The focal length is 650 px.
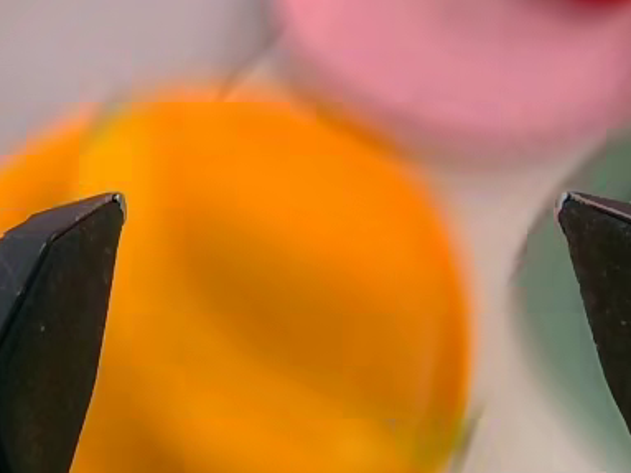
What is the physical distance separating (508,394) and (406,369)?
0.109ft

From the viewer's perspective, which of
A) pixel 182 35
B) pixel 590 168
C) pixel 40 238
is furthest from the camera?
pixel 182 35

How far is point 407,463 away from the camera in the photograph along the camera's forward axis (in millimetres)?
203

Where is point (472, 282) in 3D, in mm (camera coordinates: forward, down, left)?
(233, 16, -55)

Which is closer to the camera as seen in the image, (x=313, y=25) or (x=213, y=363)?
(x=213, y=363)

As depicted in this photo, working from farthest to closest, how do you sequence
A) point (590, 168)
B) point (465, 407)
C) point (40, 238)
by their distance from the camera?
1. point (590, 168)
2. point (465, 407)
3. point (40, 238)

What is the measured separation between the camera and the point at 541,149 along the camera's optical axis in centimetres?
25.7

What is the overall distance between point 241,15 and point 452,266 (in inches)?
6.51

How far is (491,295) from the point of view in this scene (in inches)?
9.08

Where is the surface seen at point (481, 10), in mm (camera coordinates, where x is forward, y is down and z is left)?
(291, -103, -76)

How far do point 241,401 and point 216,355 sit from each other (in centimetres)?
1.8

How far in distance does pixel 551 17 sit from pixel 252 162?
149 millimetres

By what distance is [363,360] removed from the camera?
219mm

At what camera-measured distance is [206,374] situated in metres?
0.217

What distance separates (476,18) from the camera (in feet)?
0.943

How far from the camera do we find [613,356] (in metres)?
0.091

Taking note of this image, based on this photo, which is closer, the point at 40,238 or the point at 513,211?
the point at 40,238

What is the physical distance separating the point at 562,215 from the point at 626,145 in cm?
17.2

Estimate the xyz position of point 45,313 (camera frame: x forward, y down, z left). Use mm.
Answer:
(72, 9, 30)

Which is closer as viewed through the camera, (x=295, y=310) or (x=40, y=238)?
(x=40, y=238)

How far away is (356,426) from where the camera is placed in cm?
20.9

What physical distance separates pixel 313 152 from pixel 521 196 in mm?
81

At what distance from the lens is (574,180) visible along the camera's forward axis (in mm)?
249
